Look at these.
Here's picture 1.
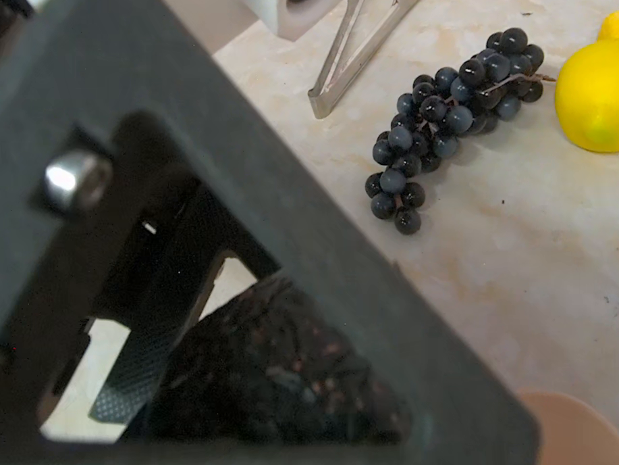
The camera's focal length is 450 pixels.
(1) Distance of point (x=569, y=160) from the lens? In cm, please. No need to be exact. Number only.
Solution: 33
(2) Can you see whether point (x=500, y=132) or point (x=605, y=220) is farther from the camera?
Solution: point (x=500, y=132)
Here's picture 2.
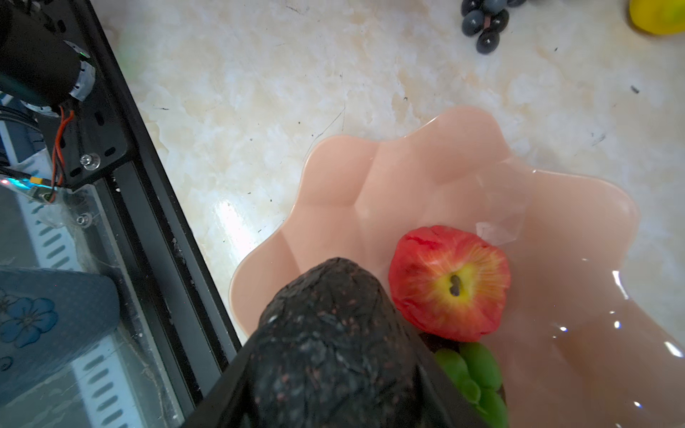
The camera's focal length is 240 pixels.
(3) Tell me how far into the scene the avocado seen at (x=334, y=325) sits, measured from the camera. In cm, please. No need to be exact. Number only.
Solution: 7
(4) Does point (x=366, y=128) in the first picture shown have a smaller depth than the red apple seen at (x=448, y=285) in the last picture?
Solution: No.
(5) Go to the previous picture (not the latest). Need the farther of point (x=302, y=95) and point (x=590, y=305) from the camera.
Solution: point (x=302, y=95)
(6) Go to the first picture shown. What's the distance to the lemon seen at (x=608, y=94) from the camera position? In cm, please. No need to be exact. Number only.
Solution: 28
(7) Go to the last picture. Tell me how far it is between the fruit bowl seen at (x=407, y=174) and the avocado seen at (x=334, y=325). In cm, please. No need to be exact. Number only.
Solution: 14
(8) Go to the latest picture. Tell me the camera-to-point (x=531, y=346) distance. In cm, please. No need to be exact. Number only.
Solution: 17
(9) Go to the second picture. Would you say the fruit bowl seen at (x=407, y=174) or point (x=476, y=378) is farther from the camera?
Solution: fruit bowl seen at (x=407, y=174)
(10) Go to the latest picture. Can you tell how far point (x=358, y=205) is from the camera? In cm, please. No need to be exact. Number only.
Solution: 19
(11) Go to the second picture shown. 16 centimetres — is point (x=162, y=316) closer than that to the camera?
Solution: No.
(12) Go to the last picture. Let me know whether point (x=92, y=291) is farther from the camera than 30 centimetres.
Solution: No.
